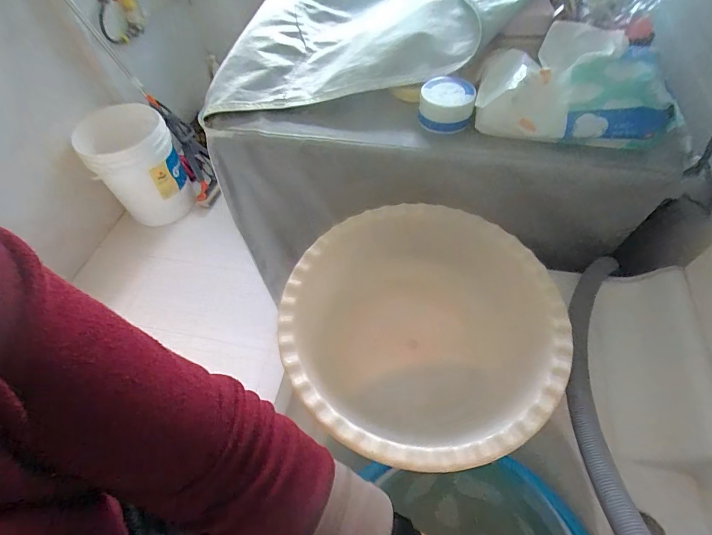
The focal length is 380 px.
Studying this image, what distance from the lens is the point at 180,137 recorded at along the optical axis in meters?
1.542

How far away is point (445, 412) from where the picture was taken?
1.380 ft

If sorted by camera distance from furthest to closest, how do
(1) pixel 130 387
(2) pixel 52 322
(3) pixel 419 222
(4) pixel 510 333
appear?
1. (3) pixel 419 222
2. (4) pixel 510 333
3. (1) pixel 130 387
4. (2) pixel 52 322

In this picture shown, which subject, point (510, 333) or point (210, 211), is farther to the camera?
point (210, 211)

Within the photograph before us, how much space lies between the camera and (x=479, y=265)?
472 millimetres

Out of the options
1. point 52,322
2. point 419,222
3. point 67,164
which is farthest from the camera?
point 67,164

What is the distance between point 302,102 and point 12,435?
0.474 meters

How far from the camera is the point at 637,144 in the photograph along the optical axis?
429 mm

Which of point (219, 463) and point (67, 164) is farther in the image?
point (67, 164)

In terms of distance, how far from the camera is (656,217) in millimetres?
506

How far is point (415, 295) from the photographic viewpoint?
509 millimetres

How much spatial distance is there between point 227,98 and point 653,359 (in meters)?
0.623

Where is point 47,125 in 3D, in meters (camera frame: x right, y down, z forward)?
(-0.992, -0.457, 1.224)

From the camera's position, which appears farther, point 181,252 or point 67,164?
point 181,252

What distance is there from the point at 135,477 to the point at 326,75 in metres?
0.523

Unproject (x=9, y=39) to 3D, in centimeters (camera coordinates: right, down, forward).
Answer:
(-94.3, -62.1, 103.5)

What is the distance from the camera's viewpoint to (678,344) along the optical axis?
1.401 ft

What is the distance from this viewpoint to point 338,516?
286 millimetres

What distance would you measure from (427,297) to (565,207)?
206 mm

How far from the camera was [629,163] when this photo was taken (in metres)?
0.432

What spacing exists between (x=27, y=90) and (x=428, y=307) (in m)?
1.380

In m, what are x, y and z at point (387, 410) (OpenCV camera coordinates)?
(0.036, 0.164, 0.438)

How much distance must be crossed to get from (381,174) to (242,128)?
0.195m
